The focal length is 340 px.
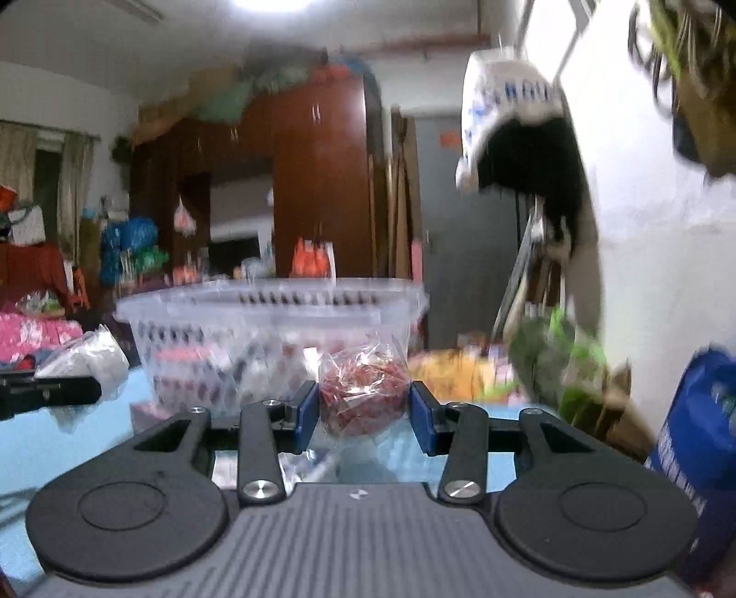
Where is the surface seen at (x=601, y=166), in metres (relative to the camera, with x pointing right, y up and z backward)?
(0.738, 0.438, -0.815)

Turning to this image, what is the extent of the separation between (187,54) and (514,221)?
353.0 cm

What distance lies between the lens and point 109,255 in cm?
261.8

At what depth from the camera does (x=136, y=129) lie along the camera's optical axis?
2.79m

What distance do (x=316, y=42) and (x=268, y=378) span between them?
3.51m

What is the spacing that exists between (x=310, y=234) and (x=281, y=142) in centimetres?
79.5

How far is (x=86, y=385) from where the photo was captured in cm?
15.0

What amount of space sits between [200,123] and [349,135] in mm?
1511

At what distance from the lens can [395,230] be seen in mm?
2661

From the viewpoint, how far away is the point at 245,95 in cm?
240.9

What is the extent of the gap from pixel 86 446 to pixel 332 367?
0.29 m

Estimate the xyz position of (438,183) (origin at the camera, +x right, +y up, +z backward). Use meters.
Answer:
(0.563, 0.952, -2.491)

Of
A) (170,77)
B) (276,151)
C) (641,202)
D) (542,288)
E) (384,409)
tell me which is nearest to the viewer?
(384,409)

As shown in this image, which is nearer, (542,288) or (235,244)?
(542,288)

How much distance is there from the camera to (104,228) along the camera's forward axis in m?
2.66

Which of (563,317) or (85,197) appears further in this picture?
(85,197)

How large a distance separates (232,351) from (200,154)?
3.11 meters

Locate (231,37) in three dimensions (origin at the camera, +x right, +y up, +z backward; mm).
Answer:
(-1275, 2578, -2323)

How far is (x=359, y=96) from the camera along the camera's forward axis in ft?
7.30

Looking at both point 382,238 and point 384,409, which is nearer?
point 384,409

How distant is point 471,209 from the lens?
2.47m

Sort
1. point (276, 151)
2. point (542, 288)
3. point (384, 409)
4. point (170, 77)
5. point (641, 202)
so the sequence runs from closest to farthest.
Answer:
point (384, 409)
point (641, 202)
point (542, 288)
point (276, 151)
point (170, 77)

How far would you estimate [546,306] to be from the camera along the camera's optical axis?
1.37m
